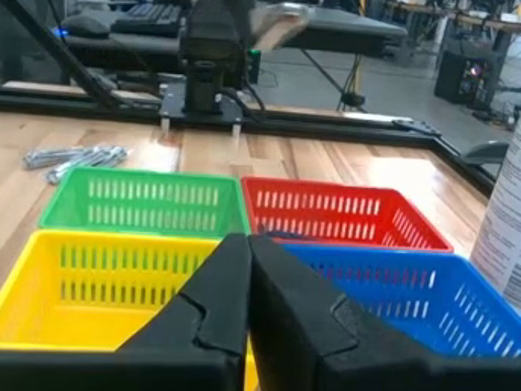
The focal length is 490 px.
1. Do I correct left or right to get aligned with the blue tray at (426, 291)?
From what I can see, right.
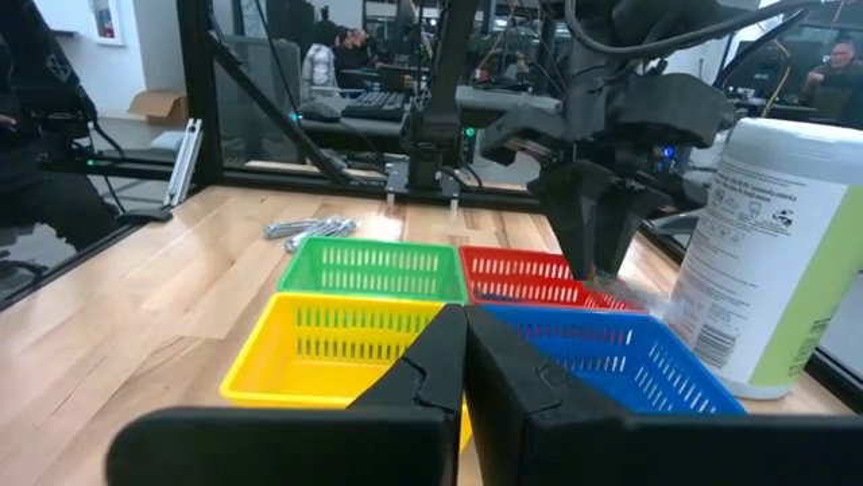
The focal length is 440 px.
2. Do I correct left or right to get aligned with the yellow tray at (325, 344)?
From what I can see, left.
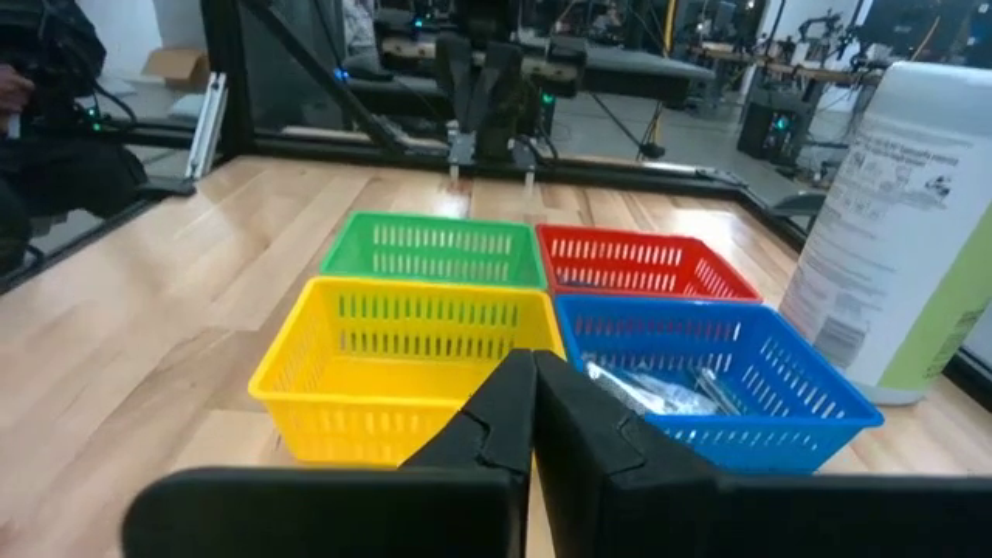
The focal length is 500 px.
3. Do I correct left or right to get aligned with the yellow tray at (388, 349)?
From what I can see, left.
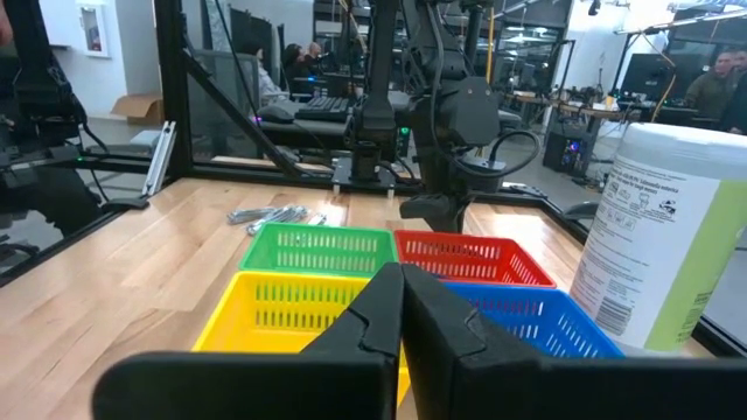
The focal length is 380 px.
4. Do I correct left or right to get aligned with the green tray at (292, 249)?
From what I can see, left.
